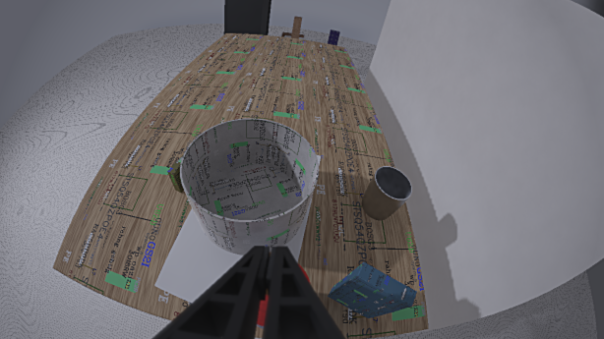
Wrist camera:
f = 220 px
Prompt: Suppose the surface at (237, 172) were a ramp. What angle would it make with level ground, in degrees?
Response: 0°.

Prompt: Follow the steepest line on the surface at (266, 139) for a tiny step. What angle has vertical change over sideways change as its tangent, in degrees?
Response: 90°.

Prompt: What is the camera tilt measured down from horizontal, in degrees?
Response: 47°.

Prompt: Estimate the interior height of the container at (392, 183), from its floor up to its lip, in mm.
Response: 75 mm.

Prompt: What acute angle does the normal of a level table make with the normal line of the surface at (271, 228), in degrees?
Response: 90°.

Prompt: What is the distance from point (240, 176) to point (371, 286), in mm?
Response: 309 mm.

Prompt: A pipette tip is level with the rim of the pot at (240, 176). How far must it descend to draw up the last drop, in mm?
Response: 110 mm.

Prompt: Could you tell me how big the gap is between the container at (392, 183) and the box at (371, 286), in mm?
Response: 151 mm.

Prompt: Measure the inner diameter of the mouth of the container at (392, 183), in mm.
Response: 73 mm.

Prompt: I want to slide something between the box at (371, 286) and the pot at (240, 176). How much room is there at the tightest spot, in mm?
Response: 101 mm.

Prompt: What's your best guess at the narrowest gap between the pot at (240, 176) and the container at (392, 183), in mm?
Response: 110 mm.

